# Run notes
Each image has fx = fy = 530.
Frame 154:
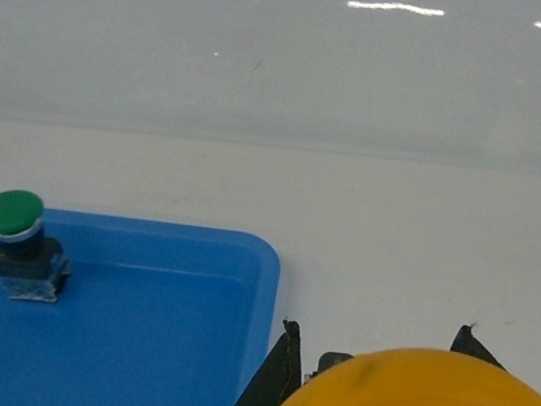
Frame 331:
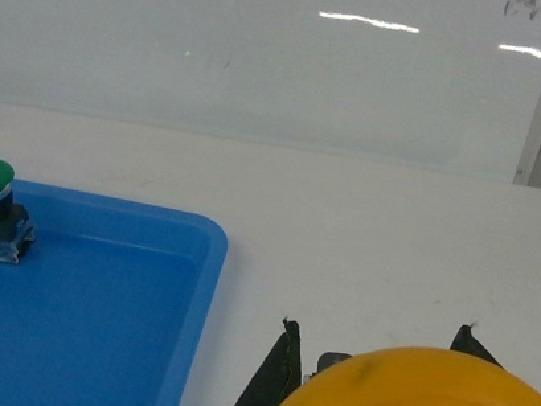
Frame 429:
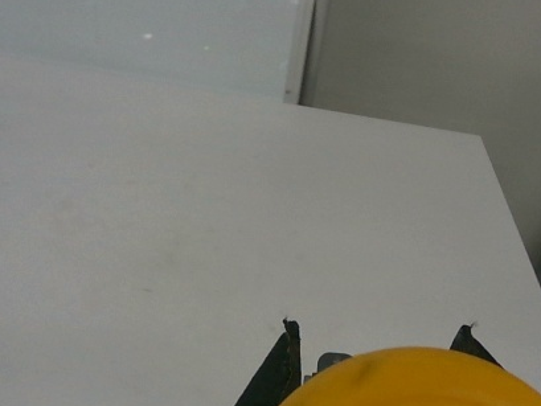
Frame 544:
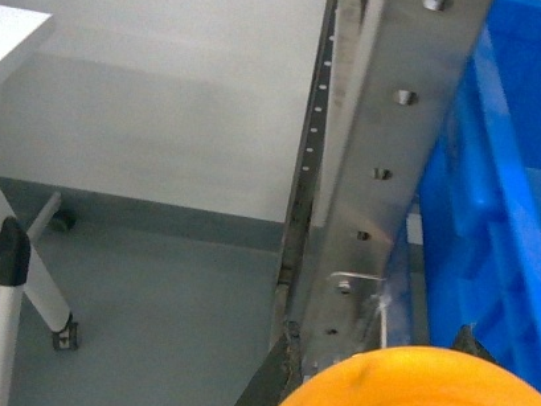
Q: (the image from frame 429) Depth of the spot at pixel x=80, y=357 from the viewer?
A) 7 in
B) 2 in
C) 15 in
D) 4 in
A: C)
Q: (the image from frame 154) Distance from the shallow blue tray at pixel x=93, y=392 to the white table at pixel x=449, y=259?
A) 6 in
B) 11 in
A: B)
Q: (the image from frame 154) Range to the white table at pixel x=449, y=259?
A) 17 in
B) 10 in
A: A)
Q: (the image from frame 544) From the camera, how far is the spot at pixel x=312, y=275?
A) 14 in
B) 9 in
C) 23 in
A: A)
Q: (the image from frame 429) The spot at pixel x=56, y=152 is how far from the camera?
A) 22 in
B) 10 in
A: A)
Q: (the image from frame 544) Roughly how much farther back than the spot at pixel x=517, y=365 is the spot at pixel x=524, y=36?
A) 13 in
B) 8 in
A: B)
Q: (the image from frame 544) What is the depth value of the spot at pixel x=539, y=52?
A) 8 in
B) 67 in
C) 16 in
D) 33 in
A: C)
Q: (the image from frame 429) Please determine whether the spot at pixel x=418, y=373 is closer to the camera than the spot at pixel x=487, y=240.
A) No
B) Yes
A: B)
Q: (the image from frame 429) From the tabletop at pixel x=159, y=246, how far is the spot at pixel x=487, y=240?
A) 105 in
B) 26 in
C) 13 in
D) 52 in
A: C)
